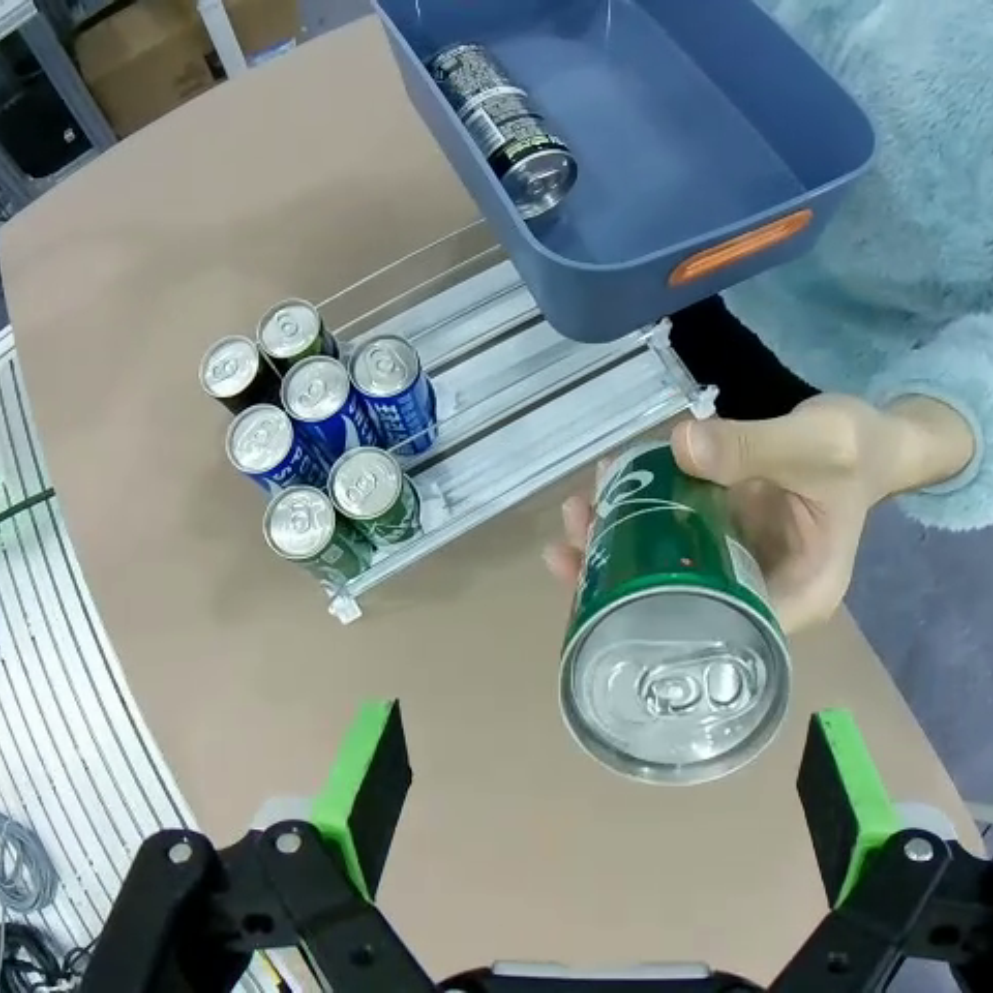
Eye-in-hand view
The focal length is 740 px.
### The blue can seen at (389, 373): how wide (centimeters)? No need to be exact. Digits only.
5

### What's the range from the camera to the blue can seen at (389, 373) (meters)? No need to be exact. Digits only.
0.51

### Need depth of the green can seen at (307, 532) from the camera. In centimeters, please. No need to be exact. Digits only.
48

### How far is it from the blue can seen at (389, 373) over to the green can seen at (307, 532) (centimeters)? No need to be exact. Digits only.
13

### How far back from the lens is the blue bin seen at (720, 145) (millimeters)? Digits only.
424

